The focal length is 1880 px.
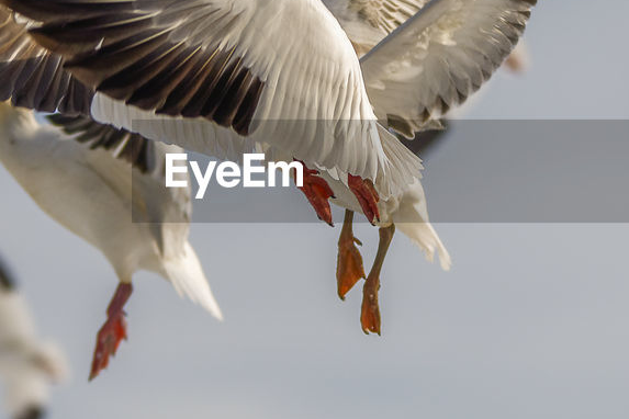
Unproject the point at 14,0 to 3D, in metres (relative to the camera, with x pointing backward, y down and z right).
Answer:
(-8.78, -0.98, -1.40)

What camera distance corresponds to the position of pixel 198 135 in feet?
34.2

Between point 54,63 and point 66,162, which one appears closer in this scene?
point 54,63

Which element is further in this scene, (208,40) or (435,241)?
(435,241)

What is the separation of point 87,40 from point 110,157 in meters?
5.48

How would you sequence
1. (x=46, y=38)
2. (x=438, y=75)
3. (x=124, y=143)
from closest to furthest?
(x=46, y=38) < (x=438, y=75) < (x=124, y=143)

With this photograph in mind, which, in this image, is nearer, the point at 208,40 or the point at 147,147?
the point at 208,40

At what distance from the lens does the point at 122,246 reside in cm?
1467

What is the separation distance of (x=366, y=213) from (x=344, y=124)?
163 centimetres

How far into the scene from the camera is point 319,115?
971cm

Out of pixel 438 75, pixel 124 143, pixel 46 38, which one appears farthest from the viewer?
pixel 124 143

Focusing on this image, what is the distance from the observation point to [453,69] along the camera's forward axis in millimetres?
11255

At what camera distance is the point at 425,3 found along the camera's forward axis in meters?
11.5

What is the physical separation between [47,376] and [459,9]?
5.83 metres

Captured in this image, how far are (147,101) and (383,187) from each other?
6.39 feet

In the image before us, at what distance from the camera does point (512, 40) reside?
11.2 meters

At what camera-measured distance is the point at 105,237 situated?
48.2ft

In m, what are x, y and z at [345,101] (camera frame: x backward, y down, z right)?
(-9.80, -0.56, 0.16)

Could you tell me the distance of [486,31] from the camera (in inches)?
440

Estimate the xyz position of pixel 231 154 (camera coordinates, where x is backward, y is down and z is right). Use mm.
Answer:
(-10395, -307, -461)

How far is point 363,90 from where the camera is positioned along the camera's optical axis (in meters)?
10.1

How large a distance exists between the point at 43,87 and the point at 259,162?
1546mm

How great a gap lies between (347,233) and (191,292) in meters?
3.03
